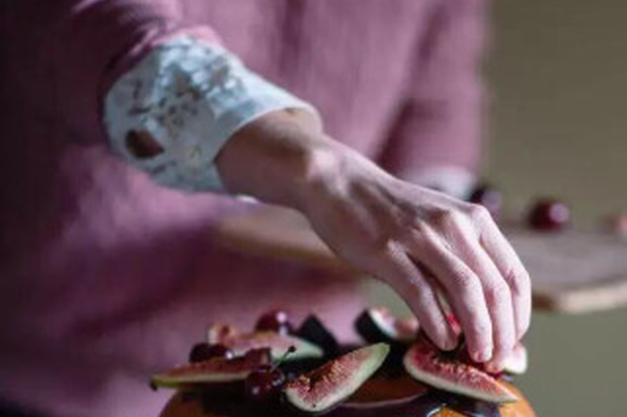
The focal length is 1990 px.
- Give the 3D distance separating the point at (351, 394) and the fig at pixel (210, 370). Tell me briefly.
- 8 centimeters or so.
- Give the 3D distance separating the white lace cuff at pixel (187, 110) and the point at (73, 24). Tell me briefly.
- 13 centimeters or so.
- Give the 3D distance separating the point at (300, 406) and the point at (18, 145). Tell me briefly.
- 46 centimeters or so.
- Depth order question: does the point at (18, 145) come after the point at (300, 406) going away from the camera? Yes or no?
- Yes
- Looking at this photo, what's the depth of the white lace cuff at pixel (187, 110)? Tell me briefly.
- 111 centimeters or so.
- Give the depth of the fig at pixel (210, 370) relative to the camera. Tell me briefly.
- I'd estimate 109 centimeters.
